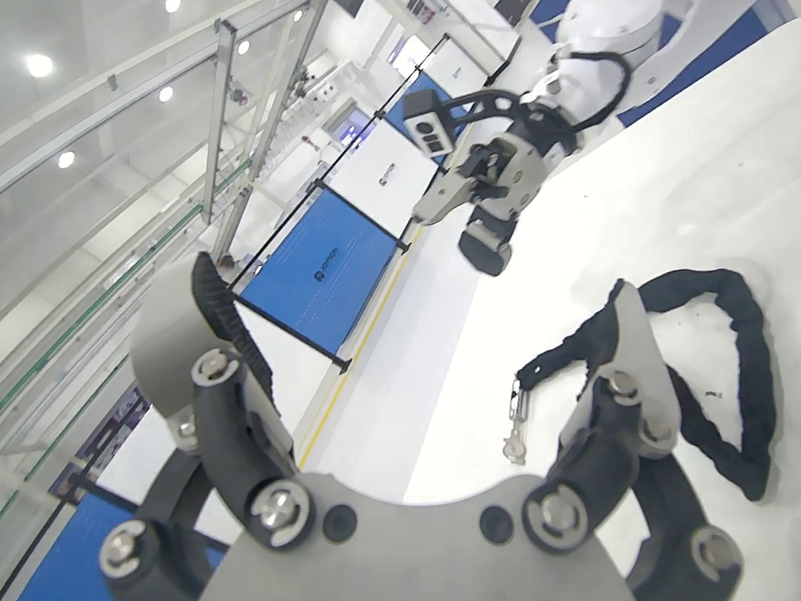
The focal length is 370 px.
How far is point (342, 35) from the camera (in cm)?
618.6
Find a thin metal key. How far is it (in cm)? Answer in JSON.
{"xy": [514, 449], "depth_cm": 39.8}
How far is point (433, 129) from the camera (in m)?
0.350
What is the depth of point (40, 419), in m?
4.068
